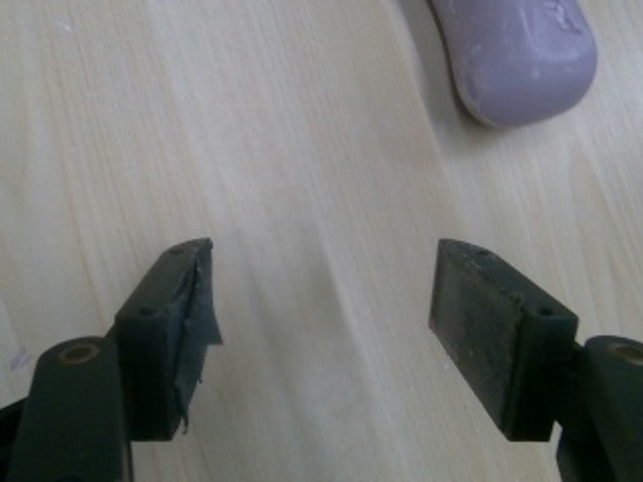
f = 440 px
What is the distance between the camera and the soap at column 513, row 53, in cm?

Depth: 15 centimetres.

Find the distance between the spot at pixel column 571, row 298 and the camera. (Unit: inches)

Maybe 7 inches.

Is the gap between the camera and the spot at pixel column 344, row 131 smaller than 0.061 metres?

No

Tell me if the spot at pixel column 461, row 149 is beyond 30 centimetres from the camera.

No

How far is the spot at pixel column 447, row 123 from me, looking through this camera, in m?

The depth is 0.16 metres.

